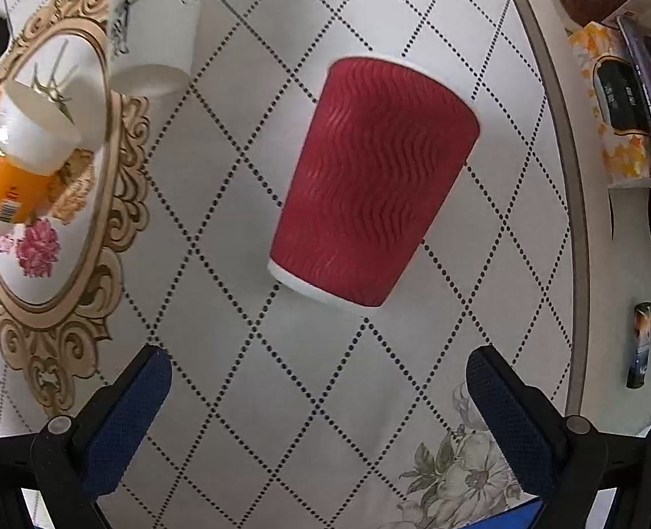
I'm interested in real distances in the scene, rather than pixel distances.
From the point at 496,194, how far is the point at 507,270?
0.05 meters

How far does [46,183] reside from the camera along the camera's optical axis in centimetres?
19.2

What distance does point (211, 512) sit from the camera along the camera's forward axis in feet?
0.69

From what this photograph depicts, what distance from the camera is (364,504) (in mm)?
220

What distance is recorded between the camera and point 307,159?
15.5cm

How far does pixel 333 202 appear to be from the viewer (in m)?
0.14

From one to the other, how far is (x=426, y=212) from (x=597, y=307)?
202mm

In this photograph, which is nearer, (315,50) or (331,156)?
(331,156)

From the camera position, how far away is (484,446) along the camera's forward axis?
22.5cm

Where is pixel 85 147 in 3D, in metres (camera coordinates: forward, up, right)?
(0.197, 0.080, -0.168)

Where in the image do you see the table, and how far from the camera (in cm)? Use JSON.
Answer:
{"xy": [235, 143], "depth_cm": 20.5}

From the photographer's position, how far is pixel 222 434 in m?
0.21

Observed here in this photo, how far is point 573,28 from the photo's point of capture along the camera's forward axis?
21.4cm

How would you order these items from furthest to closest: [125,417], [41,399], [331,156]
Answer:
[41,399] > [331,156] > [125,417]

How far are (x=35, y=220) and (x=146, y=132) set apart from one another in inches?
4.33

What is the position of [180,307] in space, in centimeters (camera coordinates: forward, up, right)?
(20.5, -2.7, -8.9)

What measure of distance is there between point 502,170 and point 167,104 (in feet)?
0.76

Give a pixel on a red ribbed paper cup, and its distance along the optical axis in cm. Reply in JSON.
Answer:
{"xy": [372, 183], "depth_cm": 14.0}

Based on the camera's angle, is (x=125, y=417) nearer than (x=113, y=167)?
Yes

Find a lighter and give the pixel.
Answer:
(639, 345)
